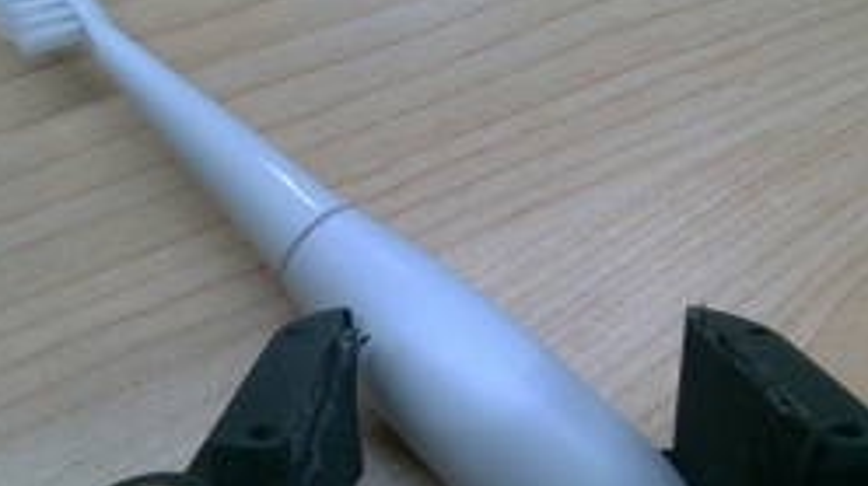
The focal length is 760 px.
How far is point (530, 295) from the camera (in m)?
0.135
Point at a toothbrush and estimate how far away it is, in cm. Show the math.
Pixel: (561, 477)
Opposite edges: (371, 393), (471, 291)
Size in the image = √((471 - 371)² + (393 - 291)²) = 143 px
Physical size ≈ 1.8 cm
Distance from the camera = focal length · physical size / size in the image = 760 · 1.8 / 143 = 9.6 cm
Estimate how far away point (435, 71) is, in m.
0.151
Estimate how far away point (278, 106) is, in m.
0.143
